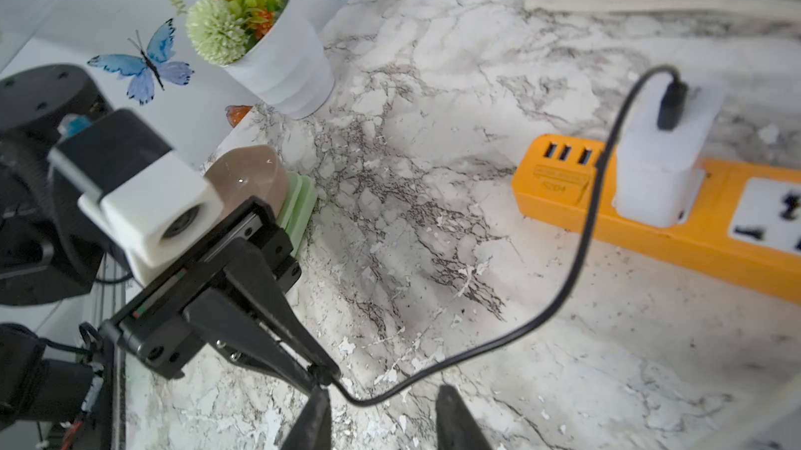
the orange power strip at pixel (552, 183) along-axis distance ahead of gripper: 6in
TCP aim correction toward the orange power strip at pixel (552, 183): Right by 5in, up by 0in
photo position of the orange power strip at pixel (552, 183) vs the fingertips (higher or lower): Higher
